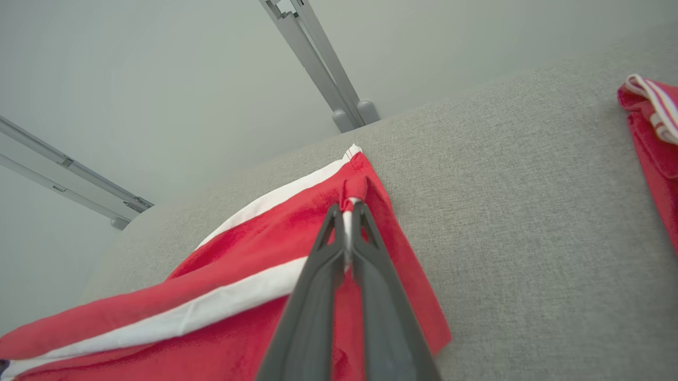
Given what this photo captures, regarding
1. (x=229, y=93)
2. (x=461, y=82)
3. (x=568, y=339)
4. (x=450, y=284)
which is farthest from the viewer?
(x=229, y=93)

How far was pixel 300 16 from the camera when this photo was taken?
0.486 meters

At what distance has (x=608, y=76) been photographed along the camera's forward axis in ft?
0.702

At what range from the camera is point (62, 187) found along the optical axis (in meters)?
0.878

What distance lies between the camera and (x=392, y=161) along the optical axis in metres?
0.270

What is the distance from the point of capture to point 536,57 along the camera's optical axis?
490 millimetres

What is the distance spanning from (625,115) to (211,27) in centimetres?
63.8

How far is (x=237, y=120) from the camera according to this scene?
70.5cm

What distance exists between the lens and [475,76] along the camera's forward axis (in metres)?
0.537

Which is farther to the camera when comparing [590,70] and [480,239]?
[590,70]

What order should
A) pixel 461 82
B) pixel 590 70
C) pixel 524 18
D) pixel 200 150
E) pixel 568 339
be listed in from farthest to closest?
pixel 200 150 > pixel 461 82 > pixel 524 18 > pixel 590 70 > pixel 568 339

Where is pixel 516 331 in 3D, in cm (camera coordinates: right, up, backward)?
(10.1, -8.0, -14.4)

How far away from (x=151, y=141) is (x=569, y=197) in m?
0.984

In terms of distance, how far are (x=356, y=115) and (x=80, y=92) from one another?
0.742m

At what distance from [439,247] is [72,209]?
4.232ft

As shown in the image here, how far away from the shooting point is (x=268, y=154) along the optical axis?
795 millimetres

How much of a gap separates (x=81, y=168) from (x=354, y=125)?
104.4 centimetres

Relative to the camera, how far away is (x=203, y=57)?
570mm

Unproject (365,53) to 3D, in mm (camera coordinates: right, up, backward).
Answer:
(58, 278, -529)

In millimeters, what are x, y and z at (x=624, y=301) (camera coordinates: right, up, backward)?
(152, -59, -129)

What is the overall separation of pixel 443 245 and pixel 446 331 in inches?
2.26

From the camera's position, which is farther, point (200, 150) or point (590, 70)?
point (200, 150)
